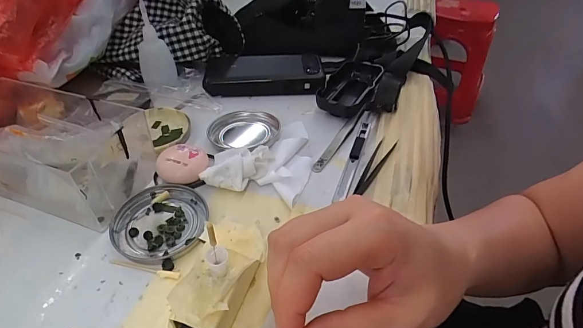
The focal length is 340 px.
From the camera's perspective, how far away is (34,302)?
231 mm

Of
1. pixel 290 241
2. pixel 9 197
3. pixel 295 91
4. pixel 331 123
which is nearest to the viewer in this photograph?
pixel 290 241

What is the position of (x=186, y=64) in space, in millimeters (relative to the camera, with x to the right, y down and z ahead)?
(-147, -138, 469)

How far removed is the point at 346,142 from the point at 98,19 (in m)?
0.332

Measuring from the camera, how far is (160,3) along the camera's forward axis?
0.467 m

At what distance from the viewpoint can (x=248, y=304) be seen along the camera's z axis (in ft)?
0.773

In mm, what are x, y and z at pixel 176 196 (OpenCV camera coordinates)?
(-106, 30, 308)

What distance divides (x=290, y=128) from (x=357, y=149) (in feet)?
0.269

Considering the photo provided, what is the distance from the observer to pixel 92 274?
0.812ft

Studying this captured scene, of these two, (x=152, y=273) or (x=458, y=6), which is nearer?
(x=152, y=273)

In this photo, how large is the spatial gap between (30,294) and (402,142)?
35.4 cm

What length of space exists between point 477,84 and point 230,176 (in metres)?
1.729

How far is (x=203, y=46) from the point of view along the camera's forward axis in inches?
17.80

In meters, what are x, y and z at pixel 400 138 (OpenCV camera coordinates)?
(0.114, -0.026, 0.371)

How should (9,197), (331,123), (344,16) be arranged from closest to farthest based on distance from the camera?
(9,197)
(331,123)
(344,16)

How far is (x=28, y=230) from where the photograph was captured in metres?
0.279

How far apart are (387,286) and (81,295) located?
0.699 feet

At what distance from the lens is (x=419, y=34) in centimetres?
60.2

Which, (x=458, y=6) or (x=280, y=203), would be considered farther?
(x=458, y=6)

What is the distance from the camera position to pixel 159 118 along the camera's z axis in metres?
0.402

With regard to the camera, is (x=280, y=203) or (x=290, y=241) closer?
(x=290, y=241)

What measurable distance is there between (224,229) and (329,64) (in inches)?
13.79

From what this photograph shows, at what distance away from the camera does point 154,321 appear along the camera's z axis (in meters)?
0.224
